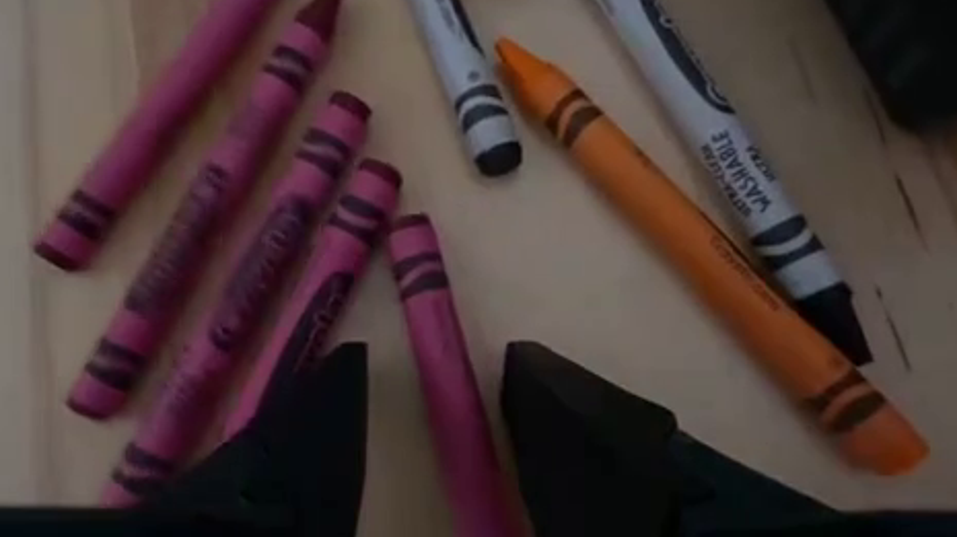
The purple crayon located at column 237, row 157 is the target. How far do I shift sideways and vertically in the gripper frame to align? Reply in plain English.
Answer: The alignment correction needed for the purple crayon located at column 237, row 157 in gripper coordinates is 1.5 in to the left and 1.3 in up.
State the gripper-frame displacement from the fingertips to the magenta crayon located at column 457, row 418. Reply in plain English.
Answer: I'd say 0.0 in to the right, 0.1 in down and 0.3 in back.
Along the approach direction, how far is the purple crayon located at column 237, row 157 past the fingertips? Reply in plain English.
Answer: 0.8 in along the approach axis.
